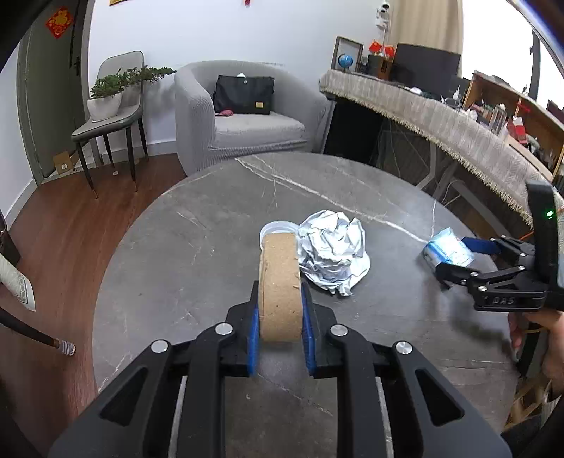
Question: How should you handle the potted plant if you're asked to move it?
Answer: Hold it by its pot and keep it upright so that the soil doesn't spill and the leaves aren't damaged.

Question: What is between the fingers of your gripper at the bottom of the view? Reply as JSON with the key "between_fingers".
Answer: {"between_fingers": "a tan, cork-coloured object"}

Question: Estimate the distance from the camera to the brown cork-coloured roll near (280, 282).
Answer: 96 millimetres

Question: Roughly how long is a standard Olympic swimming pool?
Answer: A standard Olympic swimming pool is 50 metres long.

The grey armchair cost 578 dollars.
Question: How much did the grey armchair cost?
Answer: The grey armchair cost 578 dollars.

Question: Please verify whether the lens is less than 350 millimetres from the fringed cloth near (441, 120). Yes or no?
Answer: no

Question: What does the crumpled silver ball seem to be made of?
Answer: It seems to be made of crumpled metal foil.

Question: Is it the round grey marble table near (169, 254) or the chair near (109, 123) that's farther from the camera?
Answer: the chair

